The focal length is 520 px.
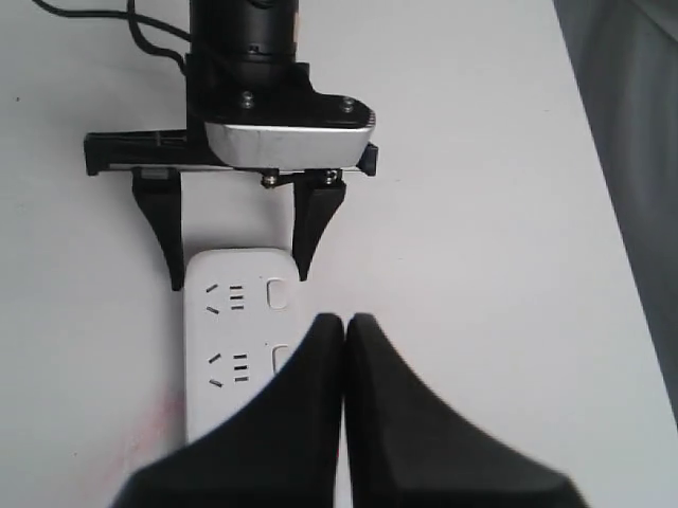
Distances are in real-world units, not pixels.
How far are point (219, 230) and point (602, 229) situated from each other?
1.155 ft

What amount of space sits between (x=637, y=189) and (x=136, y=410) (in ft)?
3.436

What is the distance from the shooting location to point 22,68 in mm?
366

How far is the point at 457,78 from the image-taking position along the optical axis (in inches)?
19.77

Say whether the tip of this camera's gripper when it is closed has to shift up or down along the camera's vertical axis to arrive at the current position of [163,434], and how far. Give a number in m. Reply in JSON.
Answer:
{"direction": "down", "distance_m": 0.086}

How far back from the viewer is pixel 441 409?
0.077 metres

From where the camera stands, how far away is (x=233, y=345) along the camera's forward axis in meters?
0.315

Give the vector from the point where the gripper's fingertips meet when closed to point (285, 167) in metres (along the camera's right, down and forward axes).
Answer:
(-0.026, -0.064, 0.121)

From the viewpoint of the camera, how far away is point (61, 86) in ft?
1.215

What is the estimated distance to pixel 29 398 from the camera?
0.975 ft

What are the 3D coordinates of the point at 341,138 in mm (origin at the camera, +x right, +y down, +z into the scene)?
(1, -43, 237)

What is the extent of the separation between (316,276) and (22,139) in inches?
8.52

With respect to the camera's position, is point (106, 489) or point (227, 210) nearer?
point (106, 489)

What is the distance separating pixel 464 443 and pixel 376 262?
334 millimetres

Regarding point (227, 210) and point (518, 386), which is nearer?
point (227, 210)

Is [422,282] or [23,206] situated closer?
[23,206]

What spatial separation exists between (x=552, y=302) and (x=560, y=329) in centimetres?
2.3

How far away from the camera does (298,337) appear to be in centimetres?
33.0

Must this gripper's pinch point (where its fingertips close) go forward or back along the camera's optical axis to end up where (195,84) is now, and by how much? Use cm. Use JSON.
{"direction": "forward", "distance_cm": 14.5}

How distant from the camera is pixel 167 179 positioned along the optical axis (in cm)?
29.8

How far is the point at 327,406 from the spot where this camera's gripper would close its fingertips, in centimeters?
4.2

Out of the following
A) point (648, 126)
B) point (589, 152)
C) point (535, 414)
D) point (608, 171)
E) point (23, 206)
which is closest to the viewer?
point (23, 206)

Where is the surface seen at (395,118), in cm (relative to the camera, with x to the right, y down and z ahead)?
(5.0, -10.1, 45.9)

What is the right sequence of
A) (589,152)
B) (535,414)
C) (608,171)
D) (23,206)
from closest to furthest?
(23,206) < (535,414) < (589,152) < (608,171)

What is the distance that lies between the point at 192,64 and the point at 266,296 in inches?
5.74

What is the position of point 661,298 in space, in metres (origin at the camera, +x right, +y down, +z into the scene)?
(0.618, 0.127, 1.008)

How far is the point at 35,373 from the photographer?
30.2 cm
